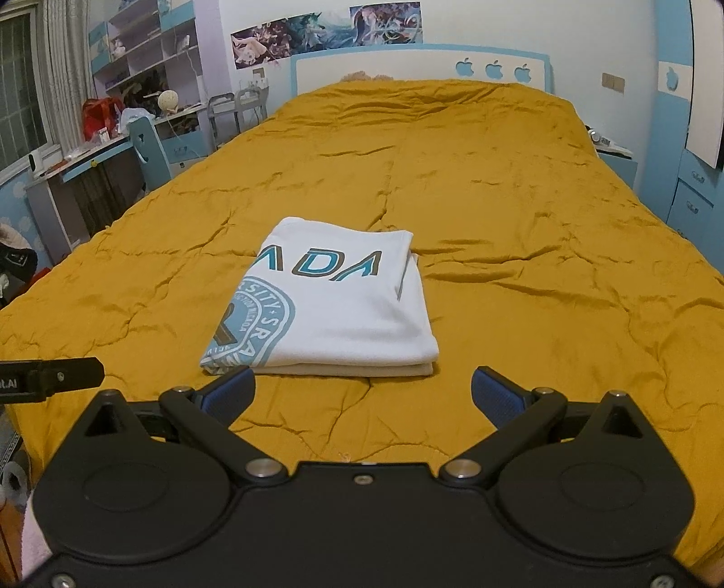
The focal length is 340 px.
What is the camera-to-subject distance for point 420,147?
104.8cm

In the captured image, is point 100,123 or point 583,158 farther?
point 100,123

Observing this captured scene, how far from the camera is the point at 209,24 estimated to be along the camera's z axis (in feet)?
4.687

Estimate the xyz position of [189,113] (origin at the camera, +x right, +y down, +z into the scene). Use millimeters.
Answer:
(-1018, -1052, 1562)

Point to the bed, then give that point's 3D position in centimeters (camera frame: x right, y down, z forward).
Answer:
(521, 235), at (27.4, -10.2, 53.6)

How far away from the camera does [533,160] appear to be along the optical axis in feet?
2.956

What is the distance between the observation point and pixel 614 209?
0.625 metres

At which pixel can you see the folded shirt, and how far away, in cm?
[335,303], 39.3 cm

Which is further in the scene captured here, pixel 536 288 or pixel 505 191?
pixel 505 191

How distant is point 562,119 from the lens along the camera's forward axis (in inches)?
48.56

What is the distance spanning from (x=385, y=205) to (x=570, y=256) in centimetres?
37.7

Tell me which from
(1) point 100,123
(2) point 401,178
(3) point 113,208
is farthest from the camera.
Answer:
(3) point 113,208

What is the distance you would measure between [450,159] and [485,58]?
111.5 centimetres

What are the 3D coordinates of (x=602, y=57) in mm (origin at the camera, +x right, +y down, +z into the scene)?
(1395, -1385, 1214)

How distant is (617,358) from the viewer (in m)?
0.292

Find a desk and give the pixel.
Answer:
[86,158]

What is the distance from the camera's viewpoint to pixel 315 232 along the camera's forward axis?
1.860ft

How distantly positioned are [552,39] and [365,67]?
3.667ft

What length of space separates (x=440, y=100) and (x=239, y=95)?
1078 mm

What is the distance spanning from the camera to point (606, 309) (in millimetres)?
363
